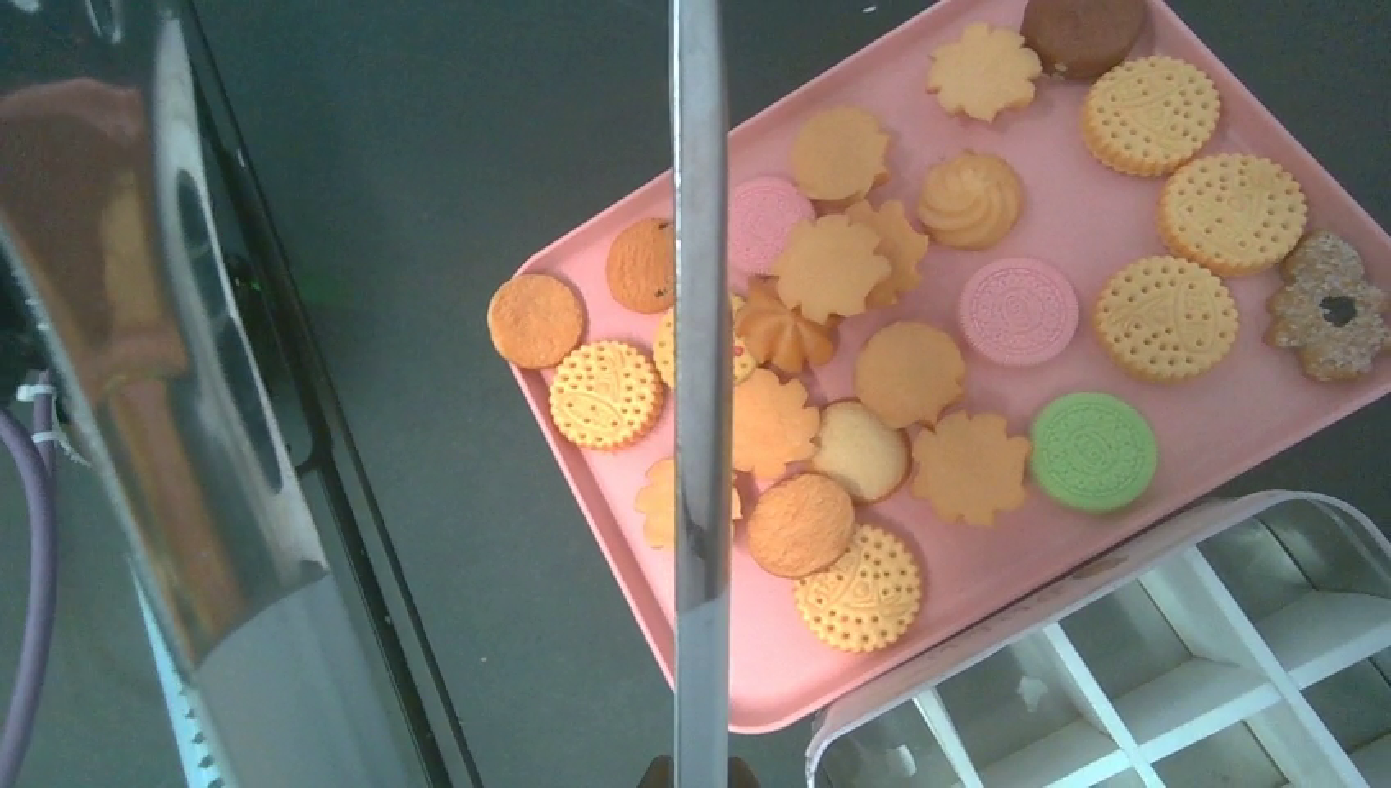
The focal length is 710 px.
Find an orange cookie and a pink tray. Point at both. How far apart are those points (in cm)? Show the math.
Orange cookie: at (533, 307), depth ≈ 31.4 cm
Pink tray: at (1229, 417), depth ≈ 25.6 cm
Difference across the image ≈ 26.9 cm
Depth difference = 31.4 − 25.6 = 5.8 cm
Total distance = √(difference across the image² + depth difference²) = √(26.9² + 5.8²) = 27.5 cm
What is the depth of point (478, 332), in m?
0.33
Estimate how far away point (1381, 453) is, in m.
0.25
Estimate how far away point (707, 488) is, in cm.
6.6
